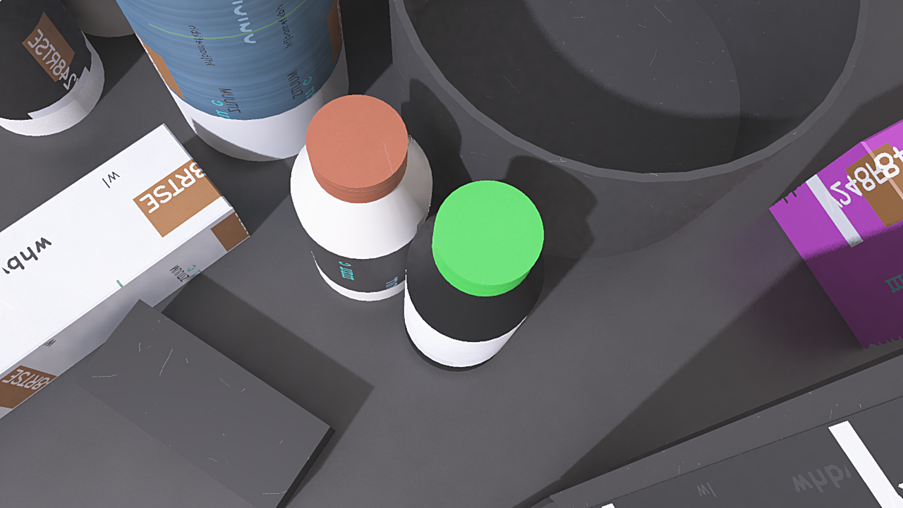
[request] Is the distance from the camera to the block located at column 205, row 408 greater than the distance to the bottle located at column 361, row 195? (yes/no)
[reply] yes
[request] Is the distance from the camera to point column 883, row 131 greater than the distance to point column 540, row 137? (yes/no)
[reply] no
[request] Is the distance from the camera to point column 689, row 445 greater than the distance to point column 892, row 386? (yes/no)
[reply] yes
[request] Is the distance from the camera to point column 461, row 80 greater than the distance to point column 293, row 449? (yes/no)
[reply] yes
[request] Quick one: depth of point column 736, row 142?
[reply] 0.346 metres
[request] If you stretched a string from point column 461, row 80 straight to the bottle located at column 361, row 195, how long would it be?
[reply] 0.140 metres
